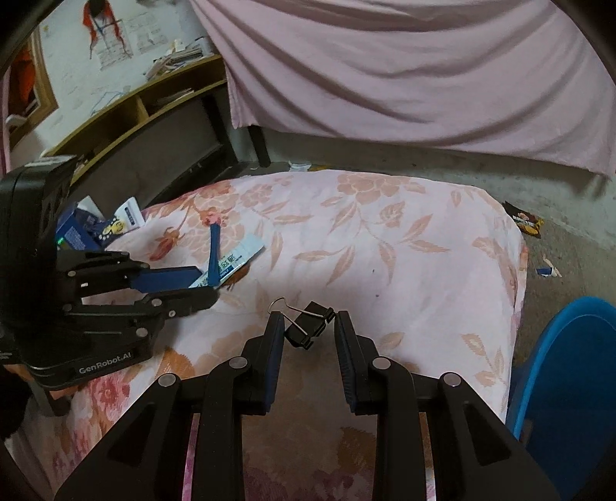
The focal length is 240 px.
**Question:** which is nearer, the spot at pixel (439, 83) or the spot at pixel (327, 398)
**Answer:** The spot at pixel (327, 398), it seems.

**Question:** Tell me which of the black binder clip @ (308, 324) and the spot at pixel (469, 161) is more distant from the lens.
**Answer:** the spot at pixel (469, 161)

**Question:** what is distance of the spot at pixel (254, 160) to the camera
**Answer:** About 134.2 cm from the camera.

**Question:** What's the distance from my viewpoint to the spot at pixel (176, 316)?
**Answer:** Approximately 13.2 cm.

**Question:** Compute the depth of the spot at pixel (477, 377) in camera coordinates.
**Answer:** I'd estimate 8.1 cm.

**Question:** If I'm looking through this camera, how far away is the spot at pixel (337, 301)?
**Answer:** 14.0 cm, roughly.

